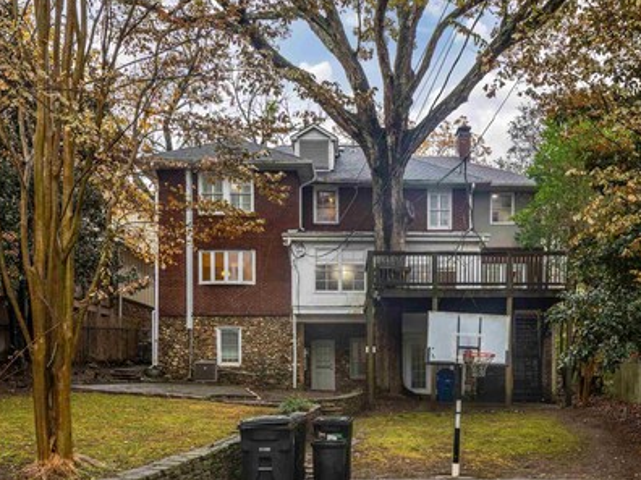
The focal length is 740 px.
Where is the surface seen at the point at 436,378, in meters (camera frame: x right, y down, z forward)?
(3.80, 4.56, 24.18)

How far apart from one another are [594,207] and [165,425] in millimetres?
8758

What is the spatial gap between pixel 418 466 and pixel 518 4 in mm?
10552

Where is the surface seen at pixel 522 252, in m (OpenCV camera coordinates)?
(5.92, 0.38, 21.48)

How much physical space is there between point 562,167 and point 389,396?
8.94 metres

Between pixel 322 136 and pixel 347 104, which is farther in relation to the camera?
pixel 322 136

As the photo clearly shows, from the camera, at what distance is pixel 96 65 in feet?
33.7

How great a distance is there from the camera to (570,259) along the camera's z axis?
1587cm

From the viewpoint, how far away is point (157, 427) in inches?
518

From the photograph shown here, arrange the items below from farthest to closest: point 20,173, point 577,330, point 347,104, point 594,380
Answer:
point 594,380, point 347,104, point 577,330, point 20,173

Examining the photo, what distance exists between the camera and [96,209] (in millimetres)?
20469

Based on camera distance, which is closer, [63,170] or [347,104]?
[63,170]

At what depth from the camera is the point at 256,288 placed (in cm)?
2494

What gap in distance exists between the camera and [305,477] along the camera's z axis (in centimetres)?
1071

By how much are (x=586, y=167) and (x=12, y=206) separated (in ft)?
43.7

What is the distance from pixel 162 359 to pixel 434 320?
34.9 feet

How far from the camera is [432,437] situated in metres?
15.9

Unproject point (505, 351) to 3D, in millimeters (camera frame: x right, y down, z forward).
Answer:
(4528, 2726, 17886)

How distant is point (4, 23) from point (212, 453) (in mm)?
5565

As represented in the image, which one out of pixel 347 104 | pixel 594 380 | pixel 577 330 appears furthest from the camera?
pixel 594 380

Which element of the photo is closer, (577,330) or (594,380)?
(577,330)

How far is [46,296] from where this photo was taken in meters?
8.91

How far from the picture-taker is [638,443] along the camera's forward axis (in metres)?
14.0
